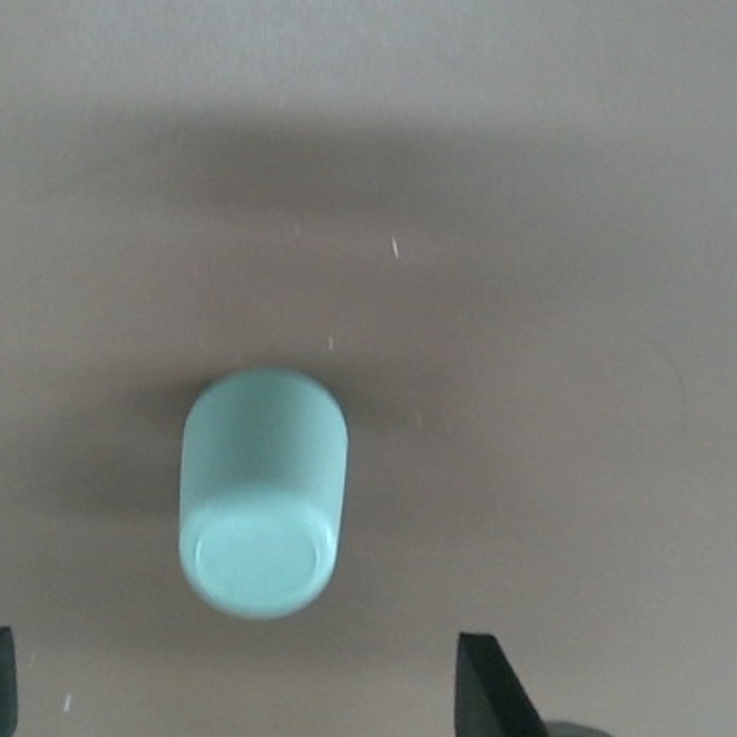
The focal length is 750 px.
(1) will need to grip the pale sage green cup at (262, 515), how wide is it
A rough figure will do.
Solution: Close to 6 cm.
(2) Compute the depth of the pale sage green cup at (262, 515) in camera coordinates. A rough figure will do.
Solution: Roughly 25 cm from the viewpoint.
